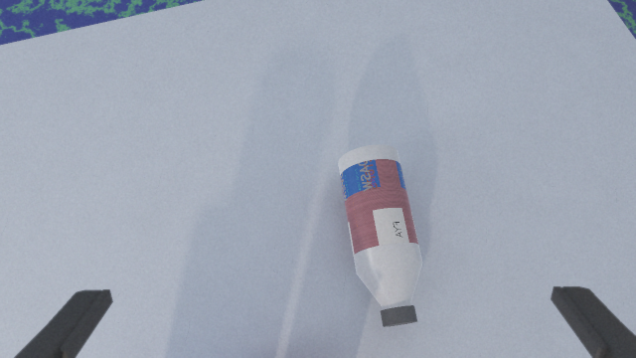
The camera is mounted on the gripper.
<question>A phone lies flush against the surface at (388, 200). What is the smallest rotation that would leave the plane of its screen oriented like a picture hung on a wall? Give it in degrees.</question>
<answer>81 deg</answer>
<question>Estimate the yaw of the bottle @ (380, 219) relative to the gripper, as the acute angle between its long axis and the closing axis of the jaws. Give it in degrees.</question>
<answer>82 deg</answer>
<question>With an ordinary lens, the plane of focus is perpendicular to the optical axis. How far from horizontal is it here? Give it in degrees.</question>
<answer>22 deg</answer>
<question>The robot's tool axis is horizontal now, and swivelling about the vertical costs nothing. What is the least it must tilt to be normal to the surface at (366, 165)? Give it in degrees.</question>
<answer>73 deg</answer>
